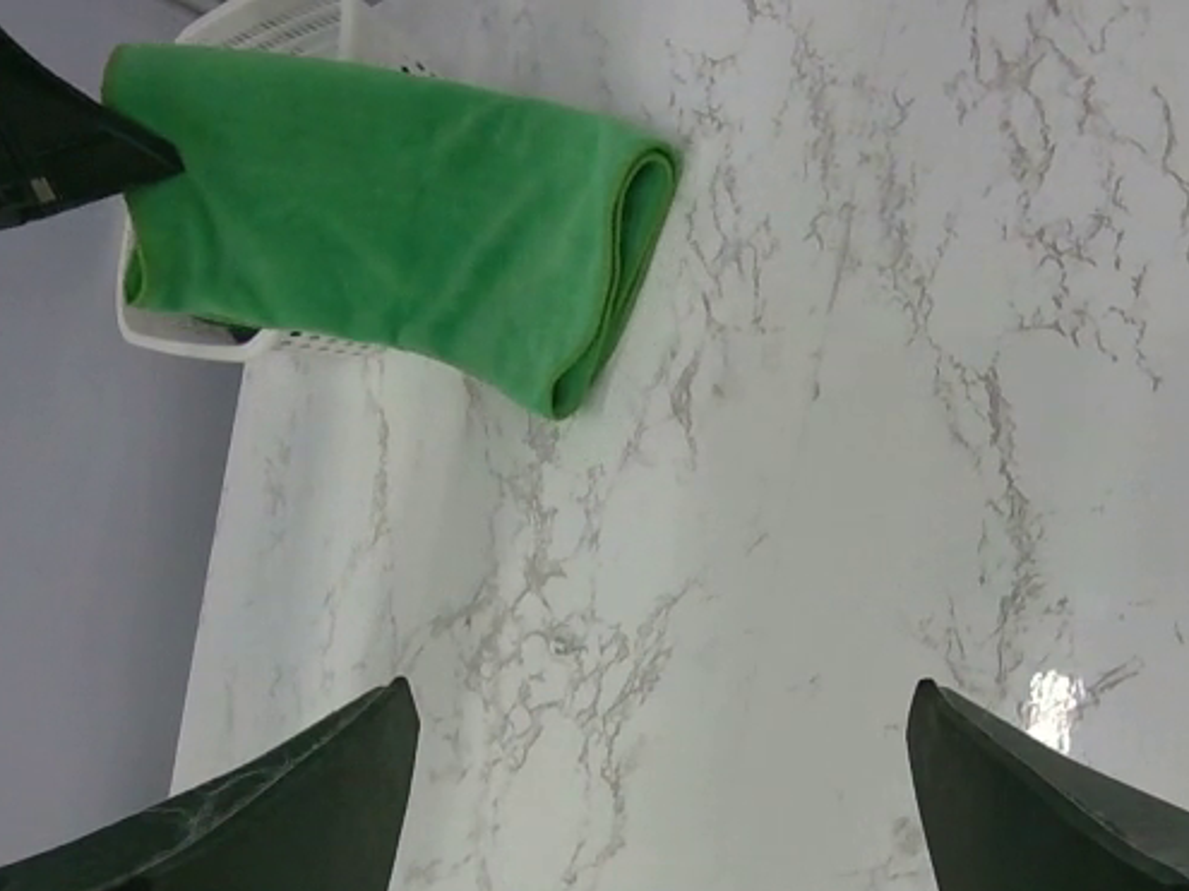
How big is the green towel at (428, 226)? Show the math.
Real span: about 23.9 cm
Edge pixels: (187, 162), (639, 283)
Apparent span = sqrt((639 - 187)^2 + (283 - 162)^2) = 468 px
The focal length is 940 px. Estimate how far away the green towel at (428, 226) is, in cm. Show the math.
Distance from the camera = focal length * real span / apparent span = 940 * 23.9 / 468 = 48.0 cm
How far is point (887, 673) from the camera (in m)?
0.340
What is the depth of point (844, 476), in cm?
36.1
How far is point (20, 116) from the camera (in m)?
0.401
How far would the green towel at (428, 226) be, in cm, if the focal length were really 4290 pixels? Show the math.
Distance from the camera = focal length * real span / apparent span = 4290 * 23.9 / 468 = 219.1 cm
